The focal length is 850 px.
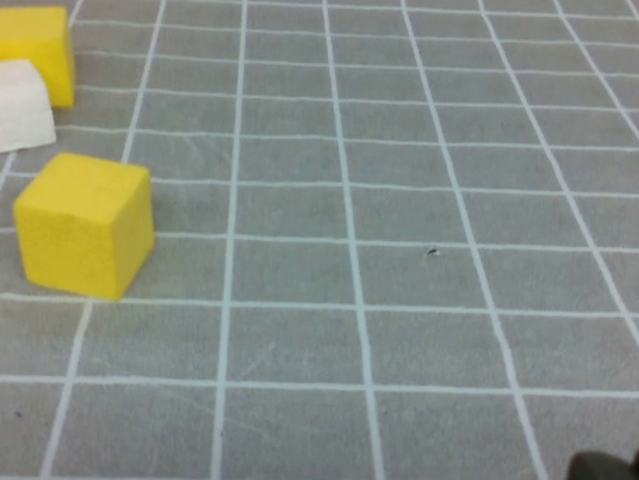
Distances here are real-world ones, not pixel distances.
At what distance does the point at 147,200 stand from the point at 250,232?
47 mm

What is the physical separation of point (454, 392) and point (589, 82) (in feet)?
0.832

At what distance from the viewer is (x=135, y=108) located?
414mm

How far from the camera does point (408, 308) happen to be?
0.311 m

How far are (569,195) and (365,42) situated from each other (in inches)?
6.58

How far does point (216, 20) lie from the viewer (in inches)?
19.75

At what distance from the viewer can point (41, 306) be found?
29.6cm

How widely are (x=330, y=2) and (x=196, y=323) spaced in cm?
29.8

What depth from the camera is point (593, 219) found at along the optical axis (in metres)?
0.366

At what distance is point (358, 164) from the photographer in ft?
1.272

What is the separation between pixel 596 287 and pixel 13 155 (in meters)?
0.250

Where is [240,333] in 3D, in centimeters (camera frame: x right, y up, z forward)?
(-2.8, -3.3, 29.4)

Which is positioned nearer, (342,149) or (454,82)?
(342,149)

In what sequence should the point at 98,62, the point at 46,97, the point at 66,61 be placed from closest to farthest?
the point at 46,97 < the point at 66,61 < the point at 98,62

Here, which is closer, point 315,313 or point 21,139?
point 315,313

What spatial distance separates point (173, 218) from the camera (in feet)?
1.130

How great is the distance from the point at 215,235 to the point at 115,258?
5.6 cm

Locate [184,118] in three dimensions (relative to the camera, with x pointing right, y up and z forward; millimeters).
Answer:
(-65, 58, 410)

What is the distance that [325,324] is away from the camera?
0.300 metres

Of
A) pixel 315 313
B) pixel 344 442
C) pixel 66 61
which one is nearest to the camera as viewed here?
pixel 344 442

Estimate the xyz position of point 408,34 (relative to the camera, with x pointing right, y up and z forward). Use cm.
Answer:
(5.1, 11.9, 50.3)

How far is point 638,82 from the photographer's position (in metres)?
0.474
